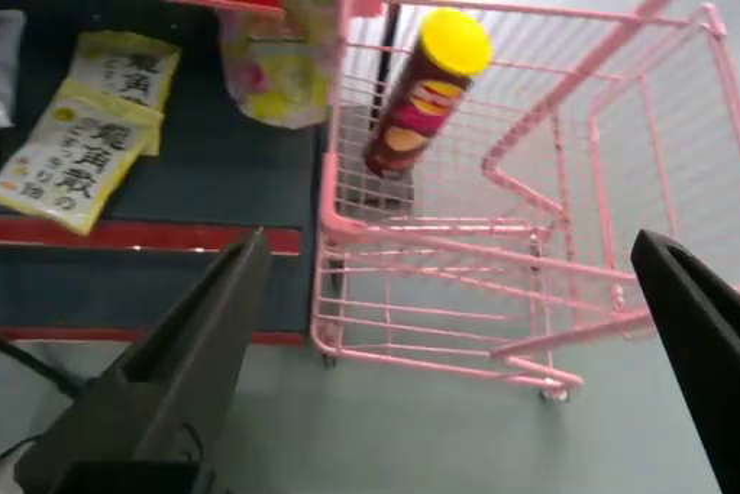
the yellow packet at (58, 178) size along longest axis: 18 centimetres
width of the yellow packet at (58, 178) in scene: 12 centimetres
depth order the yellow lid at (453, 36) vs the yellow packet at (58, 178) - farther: The yellow packet
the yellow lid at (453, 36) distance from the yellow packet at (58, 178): 50 centimetres
